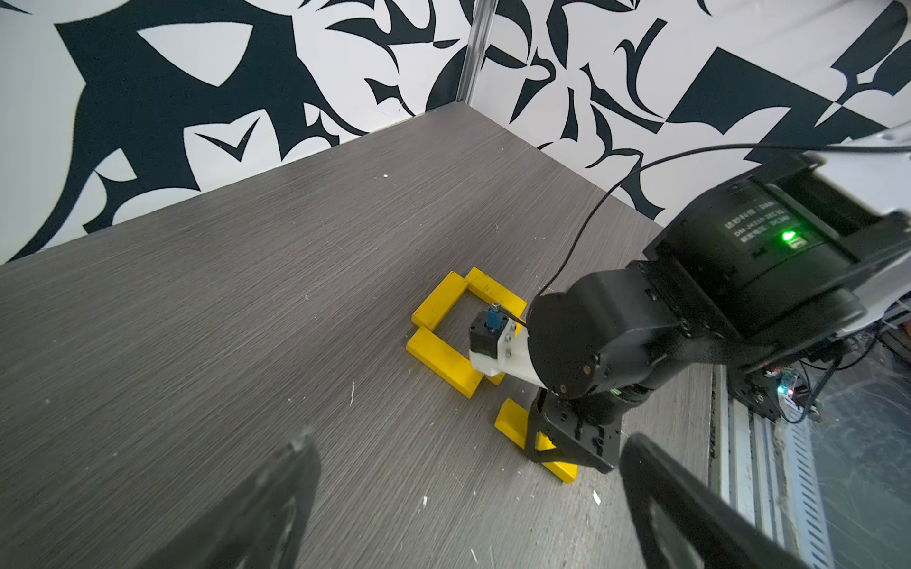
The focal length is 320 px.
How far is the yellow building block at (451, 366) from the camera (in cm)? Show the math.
True size ≈ 8.8 cm
Opposite edges: (413, 336), (477, 386)
Size in pixels = sqrt((477 - 413)^2 + (386 - 336)^2) = 81 px
Depth = focal length * true size / size in pixels = 320 * 8.8 / 81 = 34.8 cm
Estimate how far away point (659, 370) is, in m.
0.205
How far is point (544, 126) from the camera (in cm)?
81.5
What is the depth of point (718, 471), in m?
0.380
